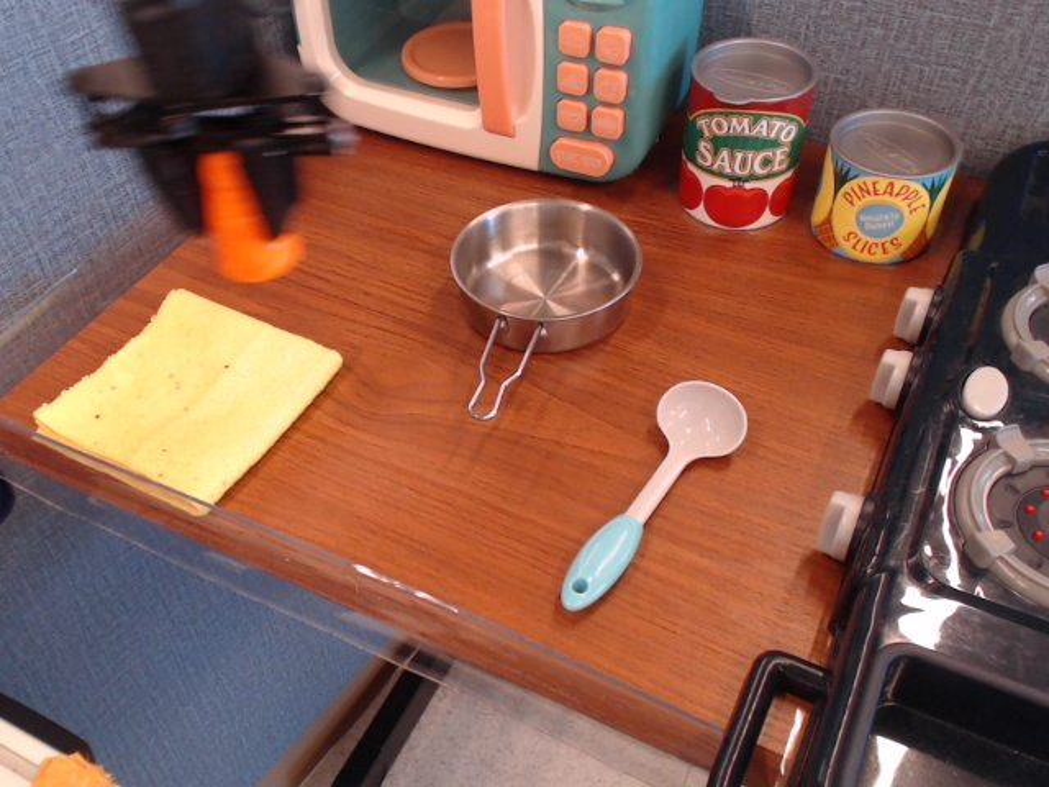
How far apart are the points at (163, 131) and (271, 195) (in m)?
0.04
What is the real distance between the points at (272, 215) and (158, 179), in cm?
4.4
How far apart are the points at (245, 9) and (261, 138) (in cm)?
4.5
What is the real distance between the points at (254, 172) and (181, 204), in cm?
4.1
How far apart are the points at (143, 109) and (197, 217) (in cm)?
4.5
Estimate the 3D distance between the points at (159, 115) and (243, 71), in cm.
3.7
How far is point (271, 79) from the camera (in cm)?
34.9
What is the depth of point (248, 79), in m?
0.35
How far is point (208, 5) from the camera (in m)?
0.33
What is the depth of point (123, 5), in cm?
32.1
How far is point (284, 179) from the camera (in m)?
0.36
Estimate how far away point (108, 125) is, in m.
0.37
